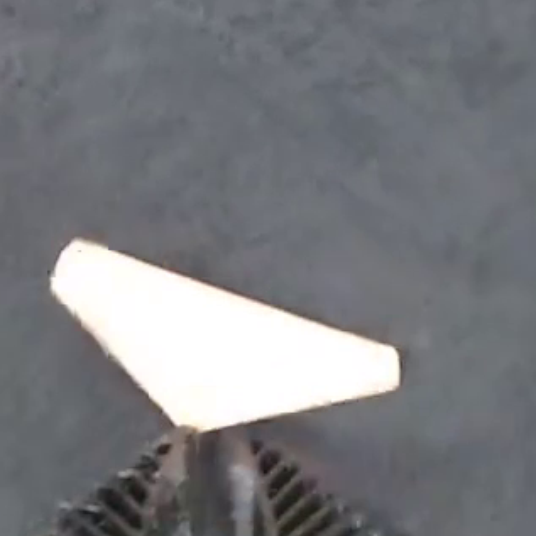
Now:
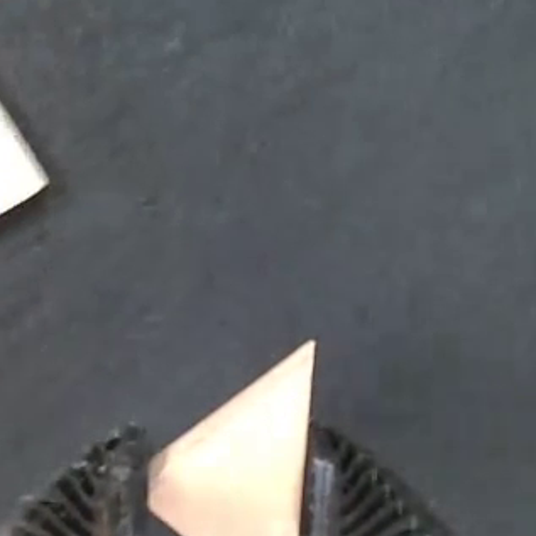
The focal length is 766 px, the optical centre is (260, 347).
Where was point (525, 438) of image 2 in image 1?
out of view
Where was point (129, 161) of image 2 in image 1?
out of view
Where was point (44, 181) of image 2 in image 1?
out of view
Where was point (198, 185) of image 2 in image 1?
out of view
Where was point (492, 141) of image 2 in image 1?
out of view
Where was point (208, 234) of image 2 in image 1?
out of view
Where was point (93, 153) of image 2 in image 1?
out of view
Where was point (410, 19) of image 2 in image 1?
out of view
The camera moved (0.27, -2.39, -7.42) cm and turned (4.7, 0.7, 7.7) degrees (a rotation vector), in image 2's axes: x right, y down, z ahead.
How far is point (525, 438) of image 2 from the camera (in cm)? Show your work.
Match in image 1: out of view, so can't triangulate
Estimated depth: about 20.9 cm
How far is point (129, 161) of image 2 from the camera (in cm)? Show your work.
Match in image 1: out of view, so can't triangulate
Estimated depth: about 16.7 cm
